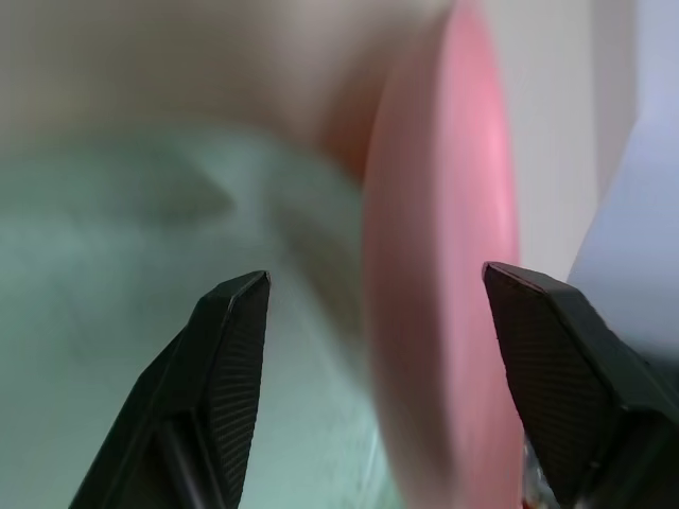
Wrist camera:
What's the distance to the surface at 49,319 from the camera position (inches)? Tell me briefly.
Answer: Roughly 3.8 inches from the viewpoint.
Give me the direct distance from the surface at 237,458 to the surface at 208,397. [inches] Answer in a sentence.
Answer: The distance is about 0.7 inches.
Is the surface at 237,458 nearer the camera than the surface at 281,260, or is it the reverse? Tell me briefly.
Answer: Closer: the surface at 237,458
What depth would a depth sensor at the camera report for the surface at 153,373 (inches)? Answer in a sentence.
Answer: It's roughly 2.6 inches from the lens.
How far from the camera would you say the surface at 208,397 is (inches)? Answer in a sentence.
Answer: It's about 2.4 inches away.
